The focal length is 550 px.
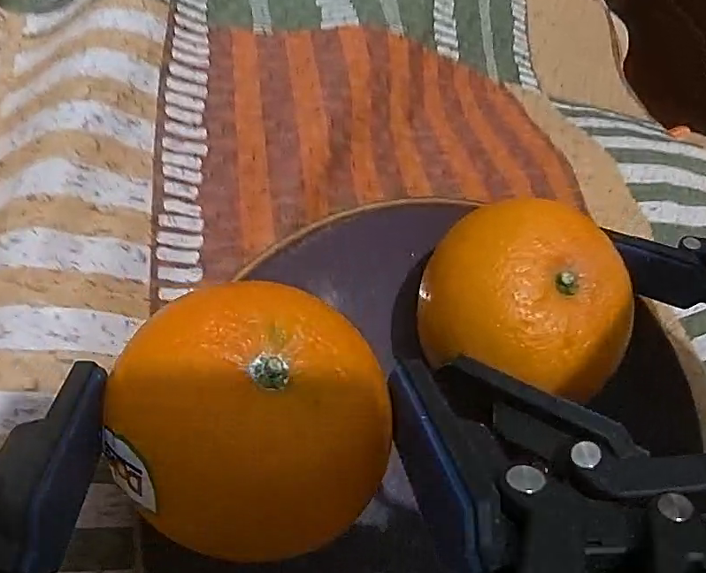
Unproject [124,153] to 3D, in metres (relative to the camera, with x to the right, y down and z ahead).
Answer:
(-0.074, -0.043, 0.163)

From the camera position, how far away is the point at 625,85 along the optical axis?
365 millimetres

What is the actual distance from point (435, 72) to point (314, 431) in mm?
202

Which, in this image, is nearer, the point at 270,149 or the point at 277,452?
the point at 277,452

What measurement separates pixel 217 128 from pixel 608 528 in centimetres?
17.6

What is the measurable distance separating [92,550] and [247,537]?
0.06 m

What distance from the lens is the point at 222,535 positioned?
93 mm

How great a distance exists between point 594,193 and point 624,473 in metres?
0.17

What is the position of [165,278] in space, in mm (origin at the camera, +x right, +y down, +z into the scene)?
(-57, -2, 161)

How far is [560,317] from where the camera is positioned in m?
0.14

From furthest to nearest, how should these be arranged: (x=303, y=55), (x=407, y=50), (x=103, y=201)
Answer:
(x=407, y=50), (x=303, y=55), (x=103, y=201)

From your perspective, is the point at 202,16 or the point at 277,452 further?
the point at 202,16

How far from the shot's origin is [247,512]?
9.2 centimetres

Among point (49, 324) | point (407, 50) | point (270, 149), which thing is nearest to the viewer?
point (49, 324)

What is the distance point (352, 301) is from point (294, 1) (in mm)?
150

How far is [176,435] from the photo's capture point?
89 millimetres

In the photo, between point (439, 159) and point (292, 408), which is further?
point (439, 159)

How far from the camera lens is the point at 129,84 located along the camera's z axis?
0.17m

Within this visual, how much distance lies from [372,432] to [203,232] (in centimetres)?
9.8

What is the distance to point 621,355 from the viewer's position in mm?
148

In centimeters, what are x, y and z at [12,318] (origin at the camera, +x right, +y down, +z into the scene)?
(-9.1, 1.1, 12.7)

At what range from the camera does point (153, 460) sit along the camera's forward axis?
8.9cm

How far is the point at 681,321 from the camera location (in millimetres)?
218
